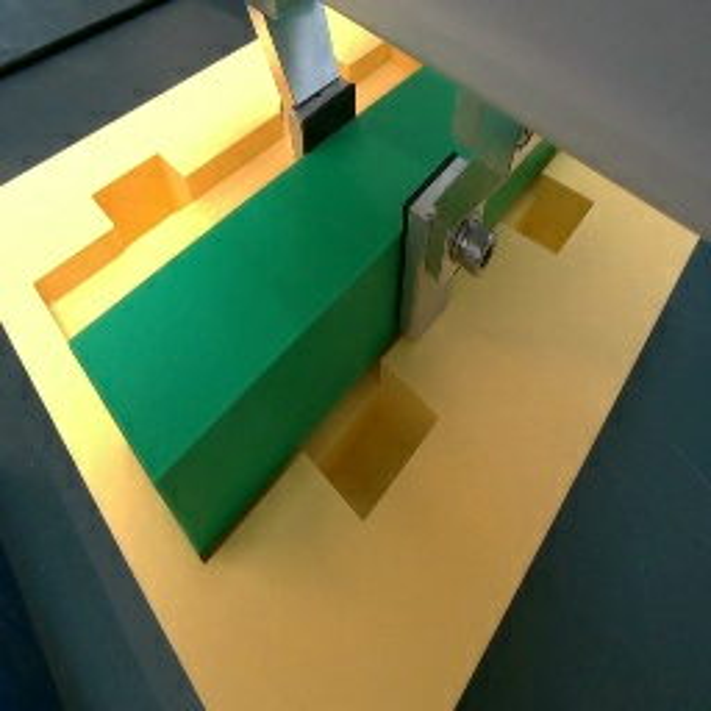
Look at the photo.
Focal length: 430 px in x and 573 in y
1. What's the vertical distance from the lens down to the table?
0.159 meters
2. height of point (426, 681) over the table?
0.054 meters
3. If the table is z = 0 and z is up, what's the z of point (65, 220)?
0.053 meters
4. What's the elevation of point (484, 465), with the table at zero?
0.053 meters
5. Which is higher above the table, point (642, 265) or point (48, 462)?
point (642, 265)
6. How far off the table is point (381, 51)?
0.049 meters
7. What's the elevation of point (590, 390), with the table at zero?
0.053 meters
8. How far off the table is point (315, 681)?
0.054 meters
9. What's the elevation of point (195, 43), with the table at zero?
0.000 meters
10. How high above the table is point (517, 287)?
0.053 meters
